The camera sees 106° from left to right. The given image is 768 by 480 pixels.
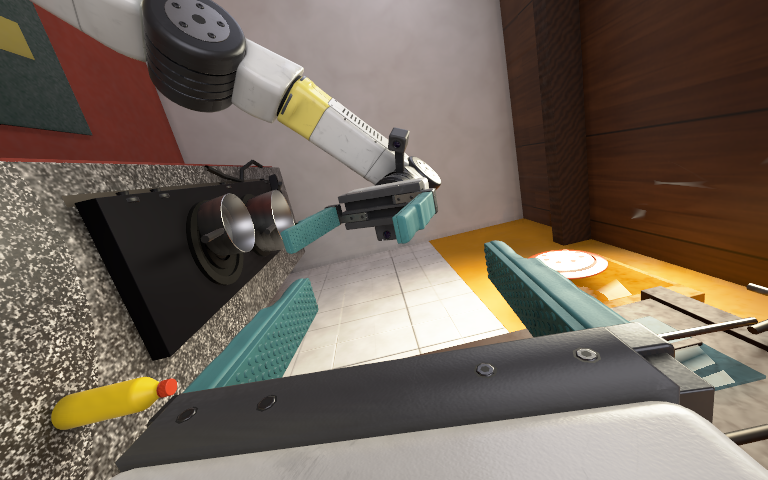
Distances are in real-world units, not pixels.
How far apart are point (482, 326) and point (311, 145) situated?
2101mm

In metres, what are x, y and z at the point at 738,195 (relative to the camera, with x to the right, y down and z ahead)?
(1.419, -0.178, 1.161)

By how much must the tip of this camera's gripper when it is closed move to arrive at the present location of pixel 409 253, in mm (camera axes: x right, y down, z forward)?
(224, 99, 2466)

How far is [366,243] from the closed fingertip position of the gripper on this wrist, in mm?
2687

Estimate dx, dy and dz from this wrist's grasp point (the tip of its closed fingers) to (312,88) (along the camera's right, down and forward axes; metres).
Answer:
(-0.111, -0.242, 0.233)

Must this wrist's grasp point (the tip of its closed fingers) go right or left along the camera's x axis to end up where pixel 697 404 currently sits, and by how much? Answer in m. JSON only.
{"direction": "right", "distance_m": 0.056}

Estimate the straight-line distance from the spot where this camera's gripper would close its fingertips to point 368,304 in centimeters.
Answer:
170.9

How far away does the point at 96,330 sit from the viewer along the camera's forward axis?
2.072 ft

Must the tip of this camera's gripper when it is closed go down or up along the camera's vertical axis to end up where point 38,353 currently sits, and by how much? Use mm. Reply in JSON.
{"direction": "down", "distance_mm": 181}

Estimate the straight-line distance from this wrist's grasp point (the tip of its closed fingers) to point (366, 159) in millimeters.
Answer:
308

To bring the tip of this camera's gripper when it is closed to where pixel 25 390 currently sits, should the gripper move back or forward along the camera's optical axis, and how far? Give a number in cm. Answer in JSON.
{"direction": "forward", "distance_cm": 31.0}

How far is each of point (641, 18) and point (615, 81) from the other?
0.917 ft

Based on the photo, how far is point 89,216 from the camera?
656 mm

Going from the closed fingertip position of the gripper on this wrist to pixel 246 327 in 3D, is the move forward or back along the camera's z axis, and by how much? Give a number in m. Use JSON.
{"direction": "back", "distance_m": 0.050}

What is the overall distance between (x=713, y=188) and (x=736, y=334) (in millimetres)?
749

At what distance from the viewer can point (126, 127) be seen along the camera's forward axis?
2.023 metres

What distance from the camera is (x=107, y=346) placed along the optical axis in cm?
64.7

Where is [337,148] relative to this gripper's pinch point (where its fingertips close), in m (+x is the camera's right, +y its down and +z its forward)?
(-0.079, -0.163, 0.258)

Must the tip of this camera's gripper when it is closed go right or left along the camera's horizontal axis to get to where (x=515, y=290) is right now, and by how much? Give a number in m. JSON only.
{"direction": "right", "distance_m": 0.051}

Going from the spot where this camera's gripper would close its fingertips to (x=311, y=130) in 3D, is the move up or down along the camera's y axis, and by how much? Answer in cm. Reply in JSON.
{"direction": "up", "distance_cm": 18.5}
